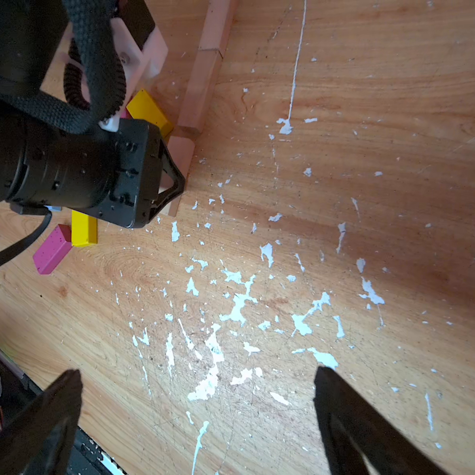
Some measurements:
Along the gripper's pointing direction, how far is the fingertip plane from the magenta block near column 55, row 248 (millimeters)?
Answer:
227 mm
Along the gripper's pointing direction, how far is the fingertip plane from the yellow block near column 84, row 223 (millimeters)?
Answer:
226 mm
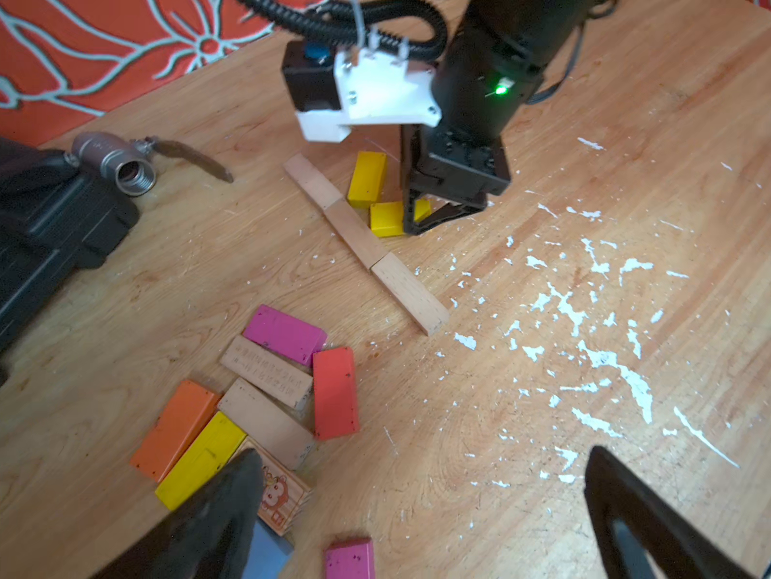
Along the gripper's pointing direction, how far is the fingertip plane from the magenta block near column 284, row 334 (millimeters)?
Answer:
155 mm
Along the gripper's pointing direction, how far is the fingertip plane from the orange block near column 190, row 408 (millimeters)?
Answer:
114 mm
